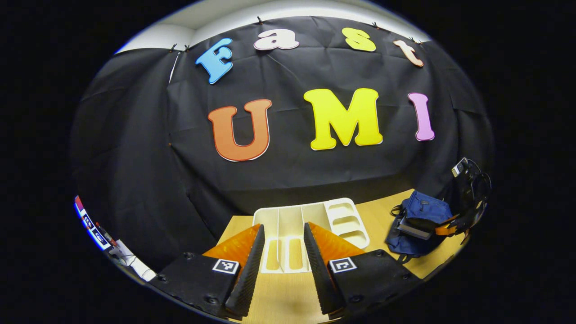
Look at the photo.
### Is the empty white bookshelf at (291, 223) less than 7 in away from where the picture was taken? (Y/N)
N.

### I want to know how far the point at (310, 116) is from the camera. Reply in plain English.
Roughly 20.8 in from the viewpoint.

### Let me know the depth of the point at (275, 173). Reply in plain English.
About 23.2 in.

### please estimate depth for the point at (271, 187)
Reply in plain English.
The point at (271, 187) sits about 23.7 in away.

### Is the point at (176, 110) out past 49 in from the camera? (Y/N)
N.

### For the log: distance between the empty white bookshelf at (291, 223) and the point at (275, 173)? Reply in plain English.
~9.3 in

